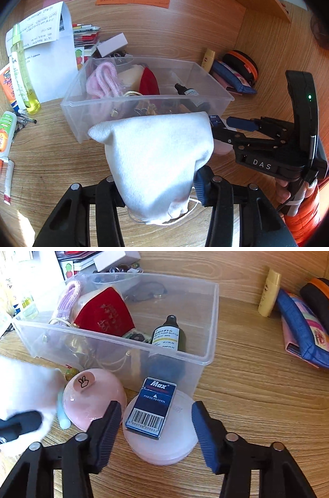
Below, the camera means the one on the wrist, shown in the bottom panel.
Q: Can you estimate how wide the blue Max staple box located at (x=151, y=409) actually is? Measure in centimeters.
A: 2.6 centimeters
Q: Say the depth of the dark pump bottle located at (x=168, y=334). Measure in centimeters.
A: 17.1 centimeters
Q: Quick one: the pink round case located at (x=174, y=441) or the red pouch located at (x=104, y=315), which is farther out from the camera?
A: The red pouch
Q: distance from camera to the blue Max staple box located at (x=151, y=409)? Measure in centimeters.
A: 12.2 centimeters
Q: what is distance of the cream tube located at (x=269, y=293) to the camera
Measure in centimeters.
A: 24.1 centimeters
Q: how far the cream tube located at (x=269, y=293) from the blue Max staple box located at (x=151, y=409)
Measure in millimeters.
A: 303 millimeters
